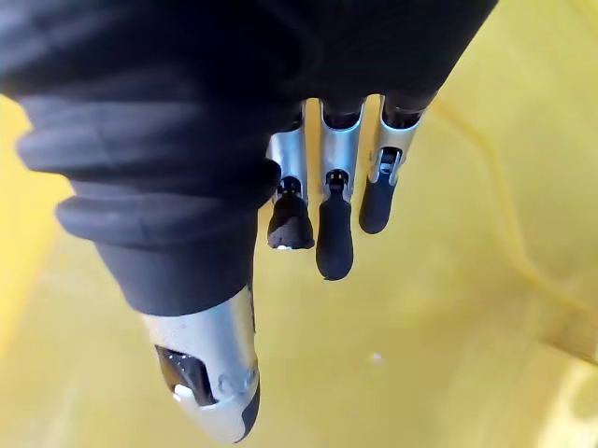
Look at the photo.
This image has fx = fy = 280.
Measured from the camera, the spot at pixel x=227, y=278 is 61 millimeters away.
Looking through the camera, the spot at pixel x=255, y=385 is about 78 millimeters away.
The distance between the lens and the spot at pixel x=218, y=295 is 61 millimeters.
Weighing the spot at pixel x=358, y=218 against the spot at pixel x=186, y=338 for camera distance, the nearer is the spot at pixel x=186, y=338.
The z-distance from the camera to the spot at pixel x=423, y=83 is 75 millimeters.
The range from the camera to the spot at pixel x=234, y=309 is 65 millimeters.
